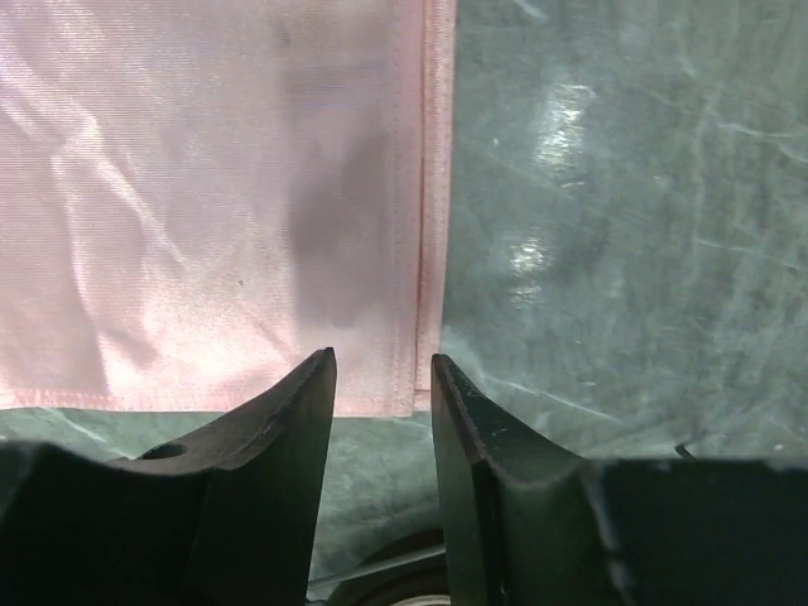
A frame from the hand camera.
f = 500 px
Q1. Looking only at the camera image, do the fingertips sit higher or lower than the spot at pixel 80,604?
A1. Higher

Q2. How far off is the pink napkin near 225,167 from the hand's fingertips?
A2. Approx. 7.3 centimetres

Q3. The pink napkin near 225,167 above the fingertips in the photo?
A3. Yes

